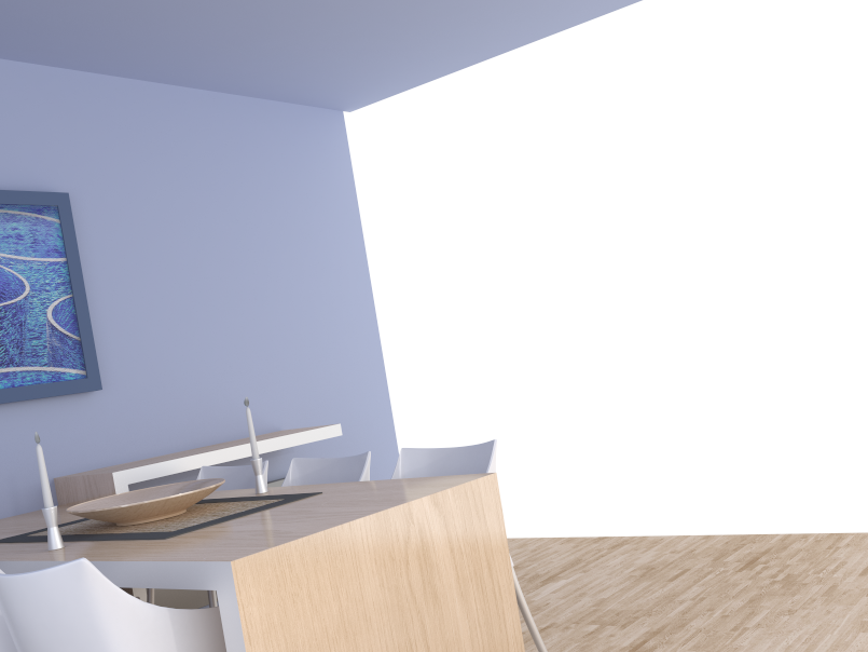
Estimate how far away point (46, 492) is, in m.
2.768
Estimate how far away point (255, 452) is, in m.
3.389
